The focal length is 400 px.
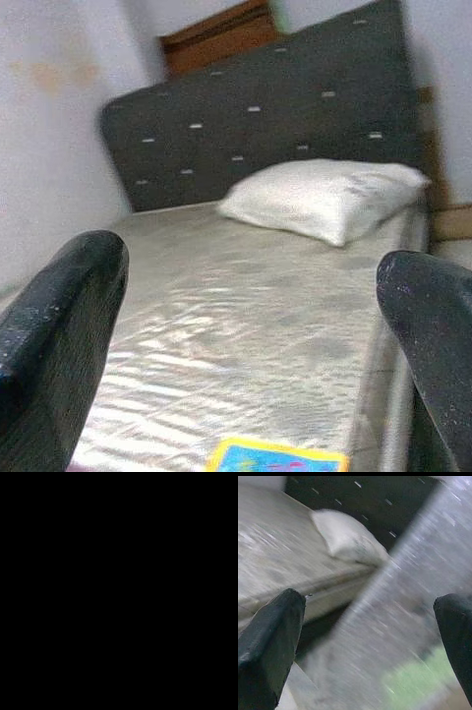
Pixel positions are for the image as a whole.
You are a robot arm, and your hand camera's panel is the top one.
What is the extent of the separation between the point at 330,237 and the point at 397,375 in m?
0.382

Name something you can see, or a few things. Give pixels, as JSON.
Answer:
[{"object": "dark headboard", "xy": [286, 108]}]

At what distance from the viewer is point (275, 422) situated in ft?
1.841

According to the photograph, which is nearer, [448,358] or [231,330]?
[448,358]

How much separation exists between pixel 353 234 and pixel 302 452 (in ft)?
1.892

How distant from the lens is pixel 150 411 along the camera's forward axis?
63.9 cm

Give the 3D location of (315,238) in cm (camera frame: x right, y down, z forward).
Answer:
(20.7, 0.7, 105.1)

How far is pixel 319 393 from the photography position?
0.588 metres

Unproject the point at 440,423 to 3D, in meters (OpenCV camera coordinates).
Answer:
(0.040, 0.037, 0.078)

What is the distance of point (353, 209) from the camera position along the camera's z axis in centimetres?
96.3

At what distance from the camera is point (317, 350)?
26.41 inches

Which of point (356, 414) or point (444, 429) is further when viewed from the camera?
point (356, 414)

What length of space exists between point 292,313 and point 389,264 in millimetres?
703

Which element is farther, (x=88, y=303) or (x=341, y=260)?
(x=341, y=260)

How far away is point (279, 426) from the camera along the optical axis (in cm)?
55.3

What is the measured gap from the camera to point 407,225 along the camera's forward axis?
3.326 feet

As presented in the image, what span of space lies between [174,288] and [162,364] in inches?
11.18

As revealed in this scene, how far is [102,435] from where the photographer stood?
24.34 inches
